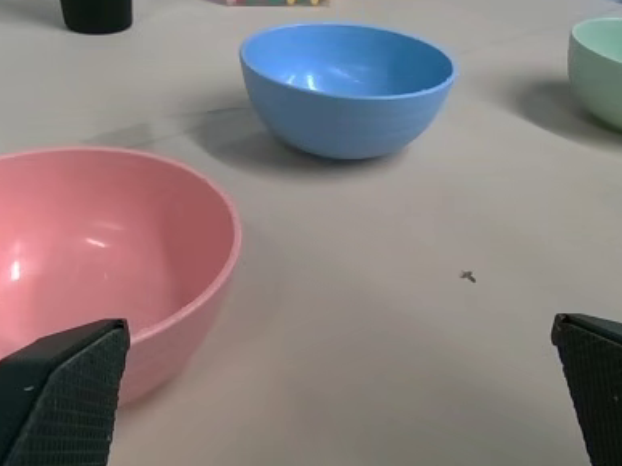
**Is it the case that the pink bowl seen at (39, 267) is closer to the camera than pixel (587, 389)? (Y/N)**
N

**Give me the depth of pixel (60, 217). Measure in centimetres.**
28.3 centimetres

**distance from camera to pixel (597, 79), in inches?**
17.4 inches

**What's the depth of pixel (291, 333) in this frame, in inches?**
10.5 inches

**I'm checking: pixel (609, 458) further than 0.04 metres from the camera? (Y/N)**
Y

